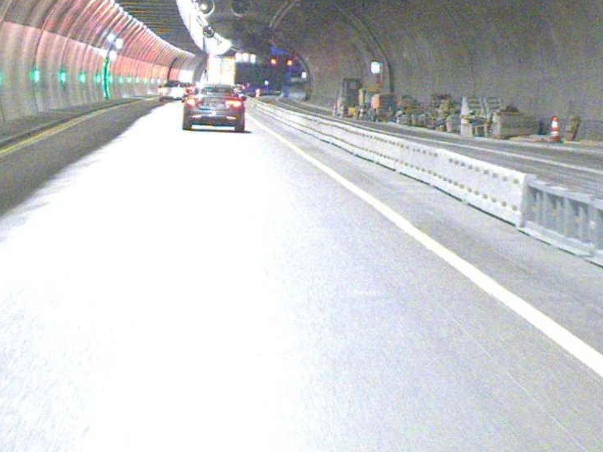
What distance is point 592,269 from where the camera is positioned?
22.7 metres

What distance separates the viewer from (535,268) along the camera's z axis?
2261 centimetres

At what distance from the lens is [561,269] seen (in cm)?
2237

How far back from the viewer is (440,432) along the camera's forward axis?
40.8ft

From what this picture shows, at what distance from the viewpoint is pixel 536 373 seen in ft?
47.9

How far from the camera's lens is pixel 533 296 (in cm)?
1973

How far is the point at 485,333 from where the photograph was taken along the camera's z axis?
16916mm

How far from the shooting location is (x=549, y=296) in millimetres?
19431
